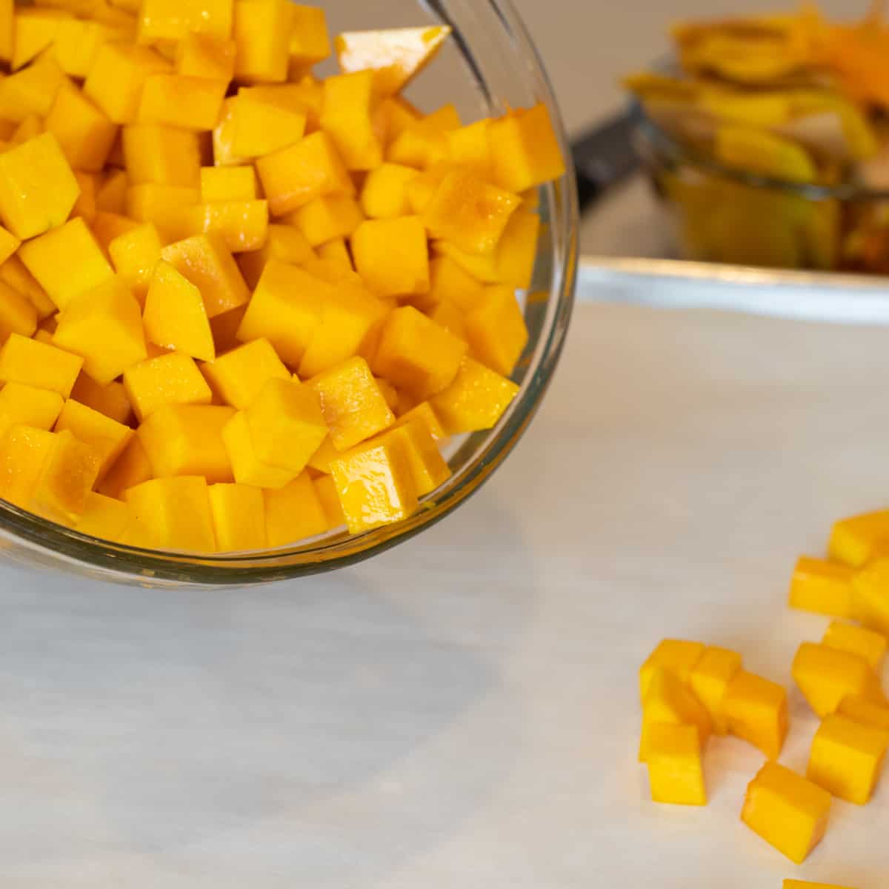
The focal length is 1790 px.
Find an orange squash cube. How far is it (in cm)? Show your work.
Position in the image: (390, 54)
Endpoints: (338, 61), (441, 47)
Apparent size = √((441 - 338)² + (61 - 47)²) = 104 px
True size ≈ 2.5 cm
Distance = focal length · true size / apparent size = 1790 · 2.5 / 104 = 43.0 cm
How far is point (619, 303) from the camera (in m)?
0.56
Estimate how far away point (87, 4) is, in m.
0.42
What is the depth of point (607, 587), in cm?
44.3
